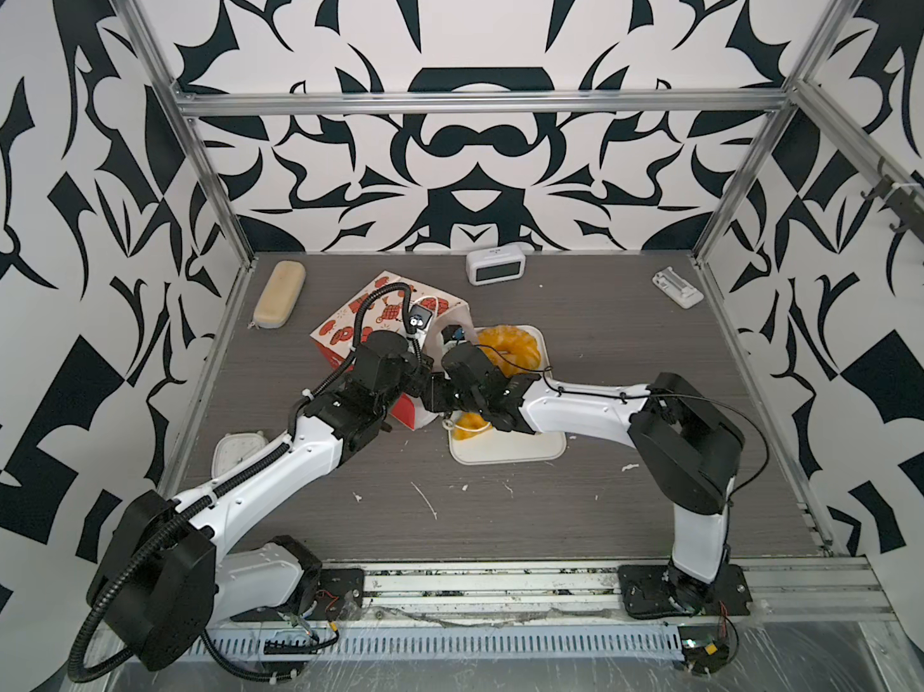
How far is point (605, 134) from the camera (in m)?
1.031
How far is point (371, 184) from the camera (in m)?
1.110
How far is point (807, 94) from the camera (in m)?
0.886
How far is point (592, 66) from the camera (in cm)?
91.5
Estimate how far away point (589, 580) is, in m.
0.770
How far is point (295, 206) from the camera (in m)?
1.169
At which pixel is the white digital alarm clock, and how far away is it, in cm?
(507, 264), 112.1 cm
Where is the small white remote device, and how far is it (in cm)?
(682, 291), 113.5 cm
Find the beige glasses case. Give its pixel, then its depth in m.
(281, 291), 1.108 m
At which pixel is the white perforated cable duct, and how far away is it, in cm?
(368, 640), 71.5 cm
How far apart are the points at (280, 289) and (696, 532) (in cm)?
92.6
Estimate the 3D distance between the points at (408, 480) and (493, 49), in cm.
80.7
